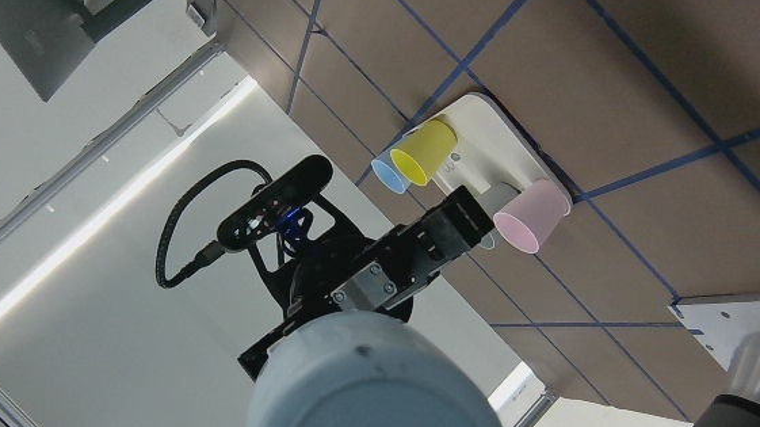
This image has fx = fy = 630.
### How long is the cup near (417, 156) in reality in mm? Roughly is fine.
~102 millimetres

